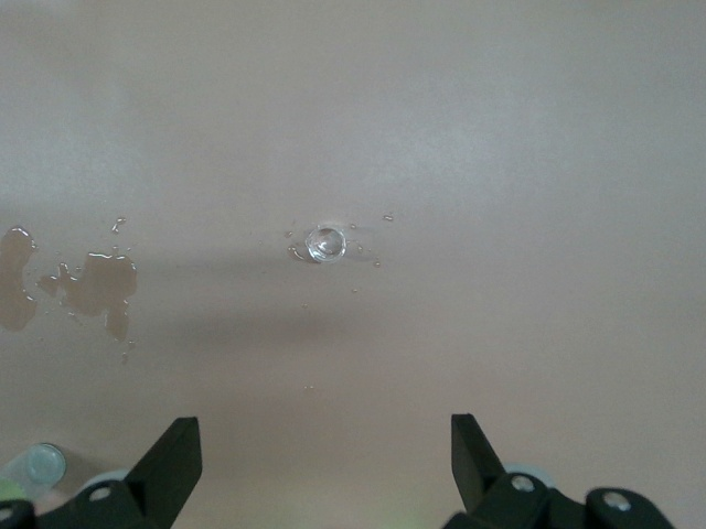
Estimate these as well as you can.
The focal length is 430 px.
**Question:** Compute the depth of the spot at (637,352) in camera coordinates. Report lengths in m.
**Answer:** approximately 0.644 m

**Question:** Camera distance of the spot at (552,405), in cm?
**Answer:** approximately 66.1 cm

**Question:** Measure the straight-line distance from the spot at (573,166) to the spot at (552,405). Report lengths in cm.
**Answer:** approximately 36.2 cm

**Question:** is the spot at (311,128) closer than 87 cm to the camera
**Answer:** yes

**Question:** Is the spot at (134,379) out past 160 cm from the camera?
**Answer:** no

